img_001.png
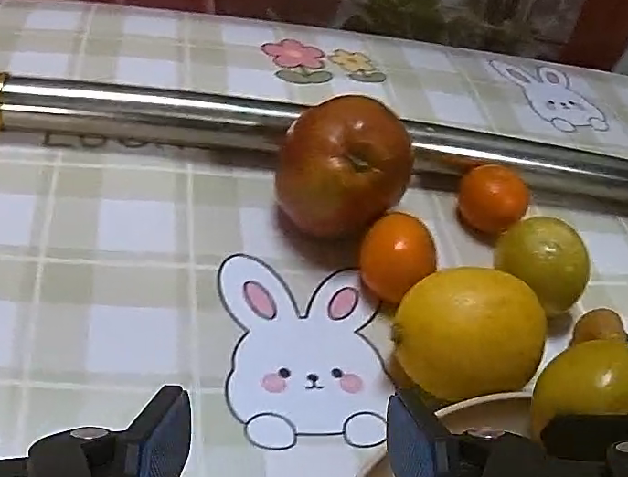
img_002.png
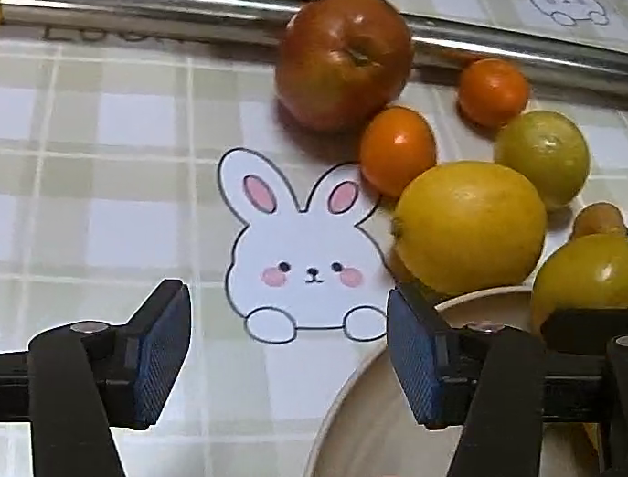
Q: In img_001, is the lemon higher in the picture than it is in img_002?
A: no
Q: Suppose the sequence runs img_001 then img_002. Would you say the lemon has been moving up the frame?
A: yes
